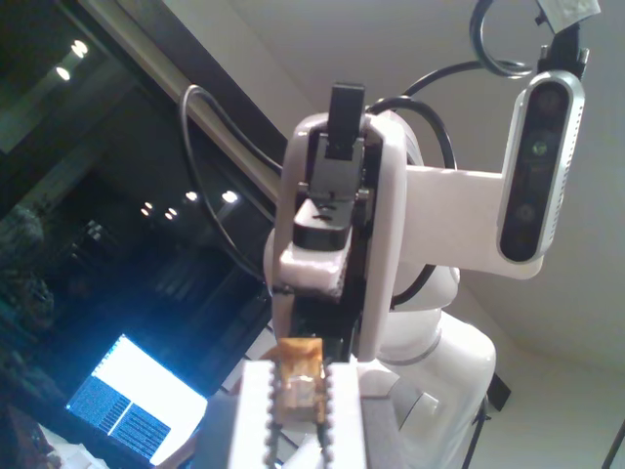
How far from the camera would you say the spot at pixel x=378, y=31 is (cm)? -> 214.0 cm
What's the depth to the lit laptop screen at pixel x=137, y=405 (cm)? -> 191.1 cm
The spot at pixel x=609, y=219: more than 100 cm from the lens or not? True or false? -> true
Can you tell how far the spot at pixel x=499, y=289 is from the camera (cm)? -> 316.3 cm
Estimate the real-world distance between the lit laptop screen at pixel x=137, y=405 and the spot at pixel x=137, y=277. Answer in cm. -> 106.6 cm
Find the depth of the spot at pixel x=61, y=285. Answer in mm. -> 2715 mm
